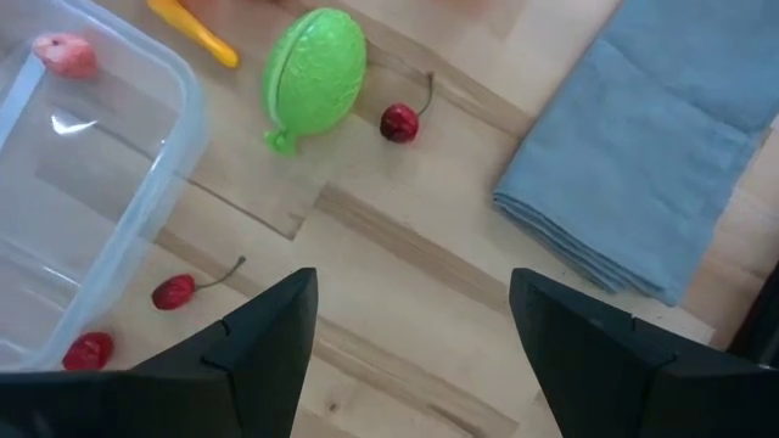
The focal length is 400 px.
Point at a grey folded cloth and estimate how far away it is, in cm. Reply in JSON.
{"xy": [657, 146], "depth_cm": 24.6}
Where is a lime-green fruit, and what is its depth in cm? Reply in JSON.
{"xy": [314, 71], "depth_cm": 20.4}
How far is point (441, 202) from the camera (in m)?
0.250
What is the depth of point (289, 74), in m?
0.204
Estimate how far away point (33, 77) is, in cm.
23.8
